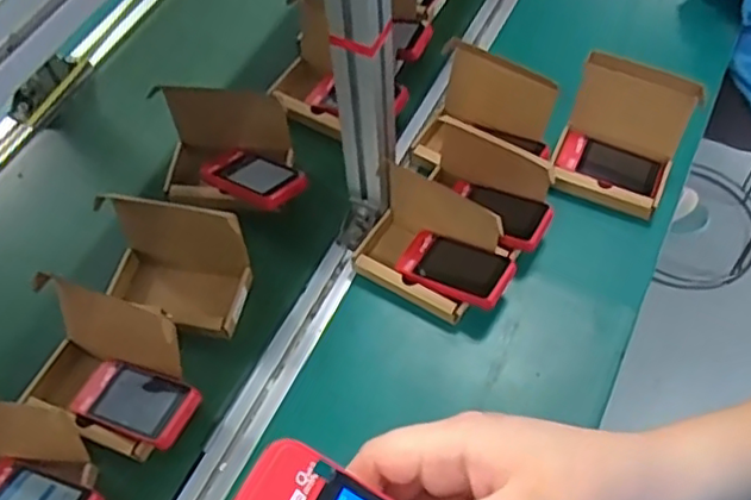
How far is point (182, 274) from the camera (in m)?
0.730
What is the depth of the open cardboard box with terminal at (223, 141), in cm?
86.9
